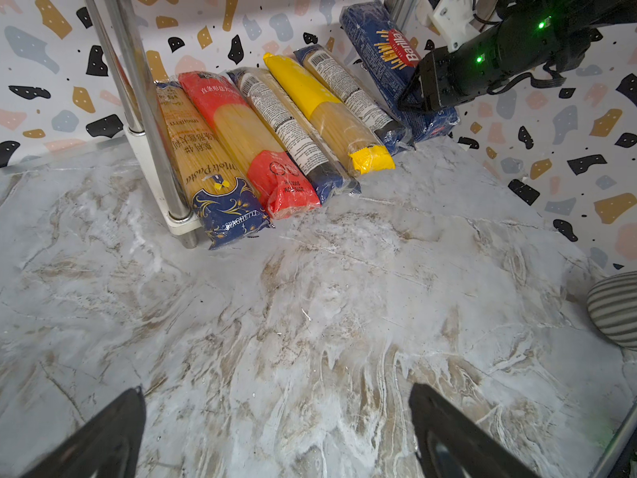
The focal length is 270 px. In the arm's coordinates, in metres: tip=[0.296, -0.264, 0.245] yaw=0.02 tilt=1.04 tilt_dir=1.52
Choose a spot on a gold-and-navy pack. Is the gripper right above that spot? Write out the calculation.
Gold-and-navy pack: at (199, 157)
Spot straight below the gripper: (251, 428)
Offset right in the image: about -0.081 m
Offset up in the image: about 0.265 m
Image right, in the arm's axes = (cos(yaw), sin(yaw)) = (cos(0.02), sin(0.02)) = (1.000, 0.020)
Image up, in the arm's axes = (-sin(yaw), cos(yaw)) = (-0.020, 1.000)
Move = offset right * image right + offset up * image up = -0.081 * (1.000, 0.020) + 0.265 * (-0.020, 1.000) = (-0.086, 0.263) m
New position = tip + move = (0.296, -0.264) + (-0.086, 0.263) = (0.210, -0.001) m
Distance to move = sqrt((-0.086)^2 + 0.263^2) = 0.277 m
Lined up (within 0.02 m)? 0.277 >= 0.02, so no
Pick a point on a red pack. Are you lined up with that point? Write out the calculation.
Red pack: at (253, 132)
Spot straight below the gripper: (251, 428)
Offset right in the image: about -0.017 m
Offset up in the image: about 0.310 m
Image right, in the arm's axes = (cos(yaw), sin(yaw)) = (cos(0.02), sin(0.02)) = (1.000, 0.020)
Image up, in the arm's axes = (-sin(yaw), cos(yaw)) = (-0.020, 1.000)
Move = offset right * image right + offset up * image up = -0.017 * (1.000, 0.020) + 0.310 * (-0.020, 1.000) = (-0.023, 0.310) m
New position = tip + move = (0.296, -0.264) + (-0.023, 0.310) = (0.273, 0.046) m
Distance to move = sqrt((-0.023)^2 + 0.310^2) = 0.311 m
Lined up (within 0.02 m)? 0.311 >= 0.02, so no
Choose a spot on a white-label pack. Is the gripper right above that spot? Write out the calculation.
White-label pack: at (282, 116)
Spot straight below the gripper: (251, 428)
Offset right in the image: about 0.023 m
Offset up in the image: about 0.352 m
Image right, in the arm's axes = (cos(yaw), sin(yaw)) = (cos(0.02), sin(0.02)) = (1.000, 0.020)
Image up, in the arm's axes = (-sin(yaw), cos(yaw)) = (-0.020, 1.000)
Move = offset right * image right + offset up * image up = 0.023 * (1.000, 0.020) + 0.352 * (-0.020, 1.000) = (0.016, 0.352) m
New position = tip + move = (0.296, -0.264) + (0.016, 0.352) = (0.312, 0.088) m
Distance to move = sqrt(0.016^2 + 0.352^2) = 0.352 m
Lined up (within 0.02 m)? 0.352 >= 0.02, so no
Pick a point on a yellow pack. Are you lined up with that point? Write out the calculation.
Yellow pack: at (314, 98)
Spot straight below the gripper: (251, 428)
Offset right in the image: about 0.073 m
Offset up in the image: about 0.393 m
Image right, in the arm's axes = (cos(yaw), sin(yaw)) = (cos(0.02), sin(0.02)) = (1.000, 0.020)
Image up, in the arm's axes = (-sin(yaw), cos(yaw)) = (-0.020, 1.000)
Move = offset right * image right + offset up * image up = 0.073 * (1.000, 0.020) + 0.393 * (-0.020, 1.000) = (0.065, 0.394) m
New position = tip + move = (0.296, -0.264) + (0.065, 0.394) = (0.361, 0.130) m
Distance to move = sqrt(0.065^2 + 0.394^2) = 0.399 m
Lined up (within 0.02 m)? 0.399 >= 0.02, so no
